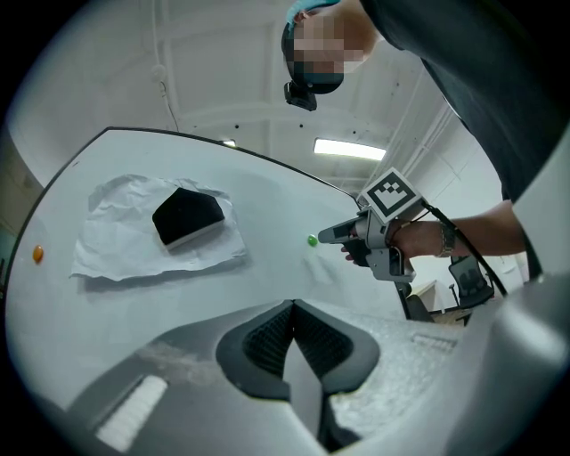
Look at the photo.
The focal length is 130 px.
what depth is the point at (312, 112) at The camera is 180.3cm from the point at (312, 112).
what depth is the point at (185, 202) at The camera is 18.2cm from the point at (185, 202).
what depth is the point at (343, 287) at The camera is 31.8cm from the point at (343, 287).
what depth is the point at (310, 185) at The camera is 53.0cm from the point at (310, 185).
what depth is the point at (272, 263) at The camera is 25.6cm from the point at (272, 263).
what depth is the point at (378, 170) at The camera is 243.5cm from the point at (378, 170).
